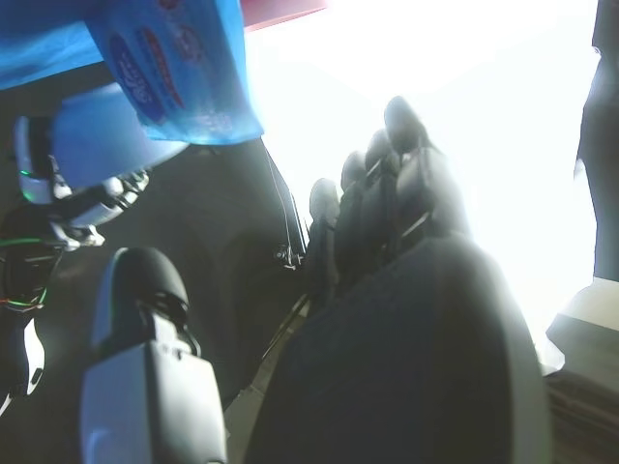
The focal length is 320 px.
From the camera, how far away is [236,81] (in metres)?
0.139

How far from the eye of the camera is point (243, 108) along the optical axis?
0.144 metres

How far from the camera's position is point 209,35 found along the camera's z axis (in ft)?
0.426
